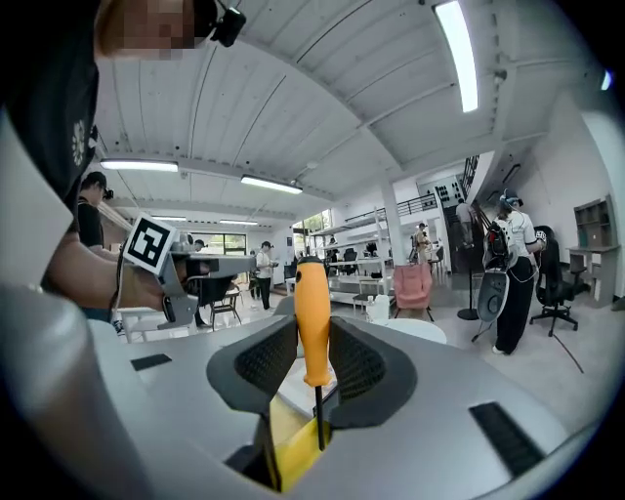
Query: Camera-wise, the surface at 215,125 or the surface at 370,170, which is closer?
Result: surface at 215,125
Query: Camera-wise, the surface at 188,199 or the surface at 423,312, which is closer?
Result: surface at 423,312
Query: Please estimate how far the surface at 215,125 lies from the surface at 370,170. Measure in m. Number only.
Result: 2.92
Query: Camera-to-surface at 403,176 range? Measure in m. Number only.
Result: 2.62
